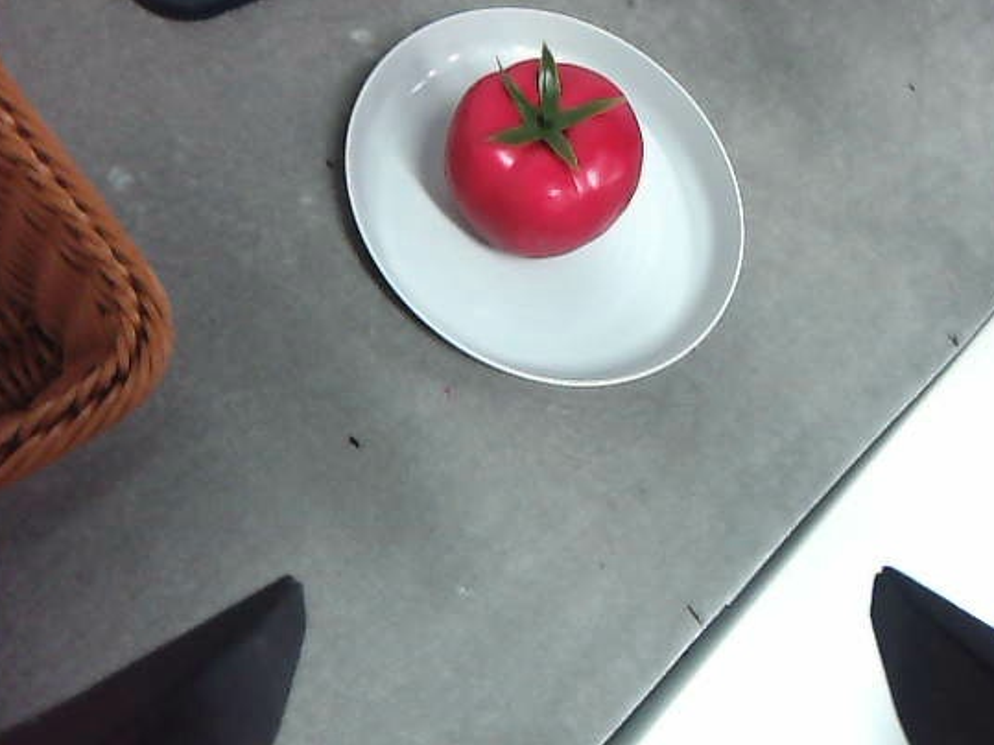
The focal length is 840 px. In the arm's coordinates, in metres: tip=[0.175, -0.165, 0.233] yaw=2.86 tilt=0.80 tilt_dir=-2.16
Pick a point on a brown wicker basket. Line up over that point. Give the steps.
Brown wicker basket: at (80, 314)
Going straight down, the gripper lands at: (424, 689)
Error right in the picture ≈ -0.125 m
Error up in the picture ≈ 0.111 m
Picture right, in the arm's axes = (cos(yaw), sin(yaw)) = (cos(2.86), sin(2.86)) = (-0.961, 0.278)
Picture up, in the arm's axes = (-sin(yaw), cos(yaw)) = (-0.278, -0.961)
Move = error right · picture right + error up · picture up = -0.125 · (-0.961, 0.278) + 0.111 · (-0.278, -0.961) = (0.089, -0.141) m
Target = tip + move = (0.175, -0.165) + (0.089, -0.141) = (0.264, -0.306) m
Distance to move = √(0.089² + (-0.141)²) = 0.167 m
Lined up already (within 0.02 m)? 0.167 ≥ 0.02, so no
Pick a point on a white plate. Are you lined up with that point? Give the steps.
White plate: at (600, 314)
Going straight down, the gripper lands at: (424, 689)
Error right in the picture ≈ 0.067 m
Error up in the picture ≈ 0.163 m
Picture right, in the arm's axes = (cos(yaw), sin(yaw)) = (cos(2.86), sin(2.86)) = (-0.961, 0.278)
Picture up, in the arm's axes = (-sin(yaw), cos(yaw)) = (-0.278, -0.961)
Move = error right · picture right + error up · picture up = 0.067 · (-0.961, 0.278) + 0.163 · (-0.278, -0.961) = (-0.110, -0.138) m
Target = tip + move = (0.175, -0.165) + (-0.110, -0.138) = (0.065, -0.303) m
Distance to move = √((-0.110)² + (-0.138)²) = 0.176 m
Lined up (within 0.02 m)? 0.176 ≥ 0.02, so no
